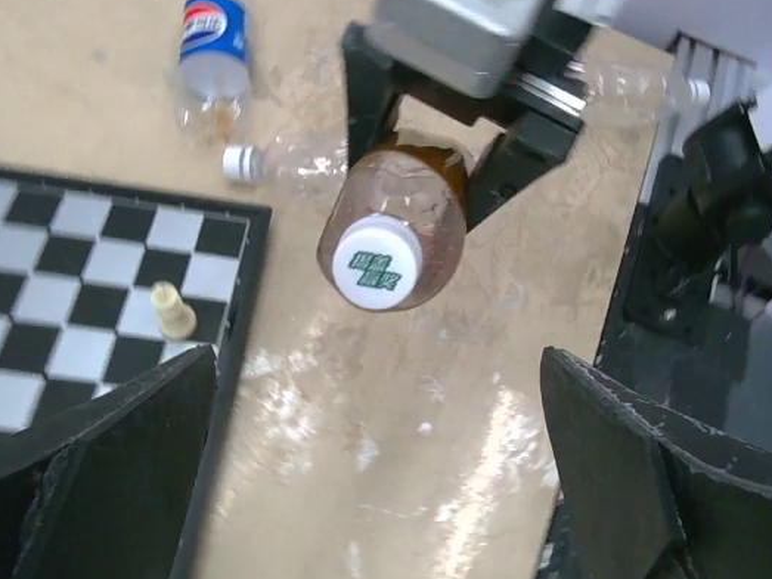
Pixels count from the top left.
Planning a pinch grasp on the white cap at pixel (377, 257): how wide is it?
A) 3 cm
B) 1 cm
A
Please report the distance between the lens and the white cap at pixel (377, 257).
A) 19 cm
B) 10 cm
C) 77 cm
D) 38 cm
A
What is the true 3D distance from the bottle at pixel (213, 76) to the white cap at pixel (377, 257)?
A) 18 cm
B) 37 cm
B
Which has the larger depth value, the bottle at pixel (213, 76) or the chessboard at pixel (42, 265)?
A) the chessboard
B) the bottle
B
